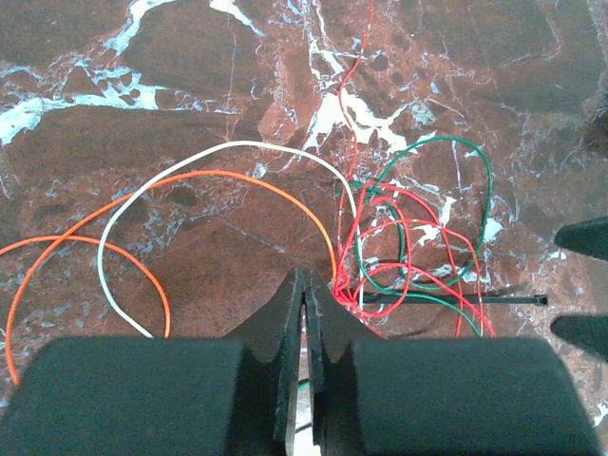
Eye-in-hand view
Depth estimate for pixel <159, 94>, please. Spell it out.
twenty centimetres
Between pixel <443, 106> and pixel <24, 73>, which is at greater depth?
pixel <443, 106>
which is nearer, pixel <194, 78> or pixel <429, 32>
pixel <194, 78>
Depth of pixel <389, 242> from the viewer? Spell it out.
twenty-three centimetres
